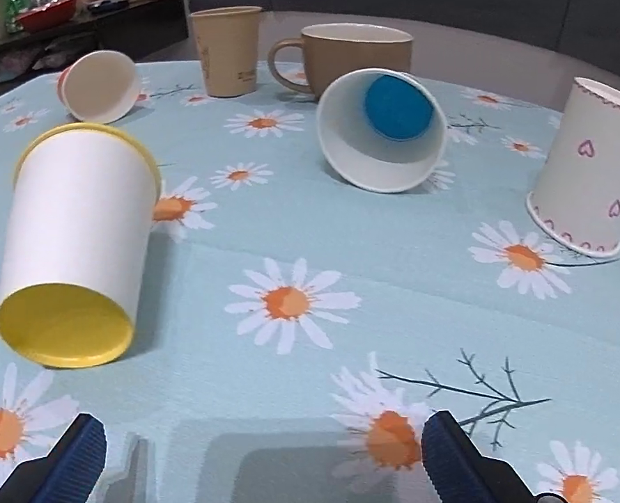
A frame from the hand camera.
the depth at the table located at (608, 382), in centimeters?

14.9cm

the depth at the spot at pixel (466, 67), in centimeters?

87.6cm

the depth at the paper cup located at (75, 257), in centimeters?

13.3cm

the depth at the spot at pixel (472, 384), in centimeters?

15.0cm

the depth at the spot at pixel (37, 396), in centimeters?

13.7cm

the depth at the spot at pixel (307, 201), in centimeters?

24.3cm

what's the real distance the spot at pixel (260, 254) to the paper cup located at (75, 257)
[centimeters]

9.3cm

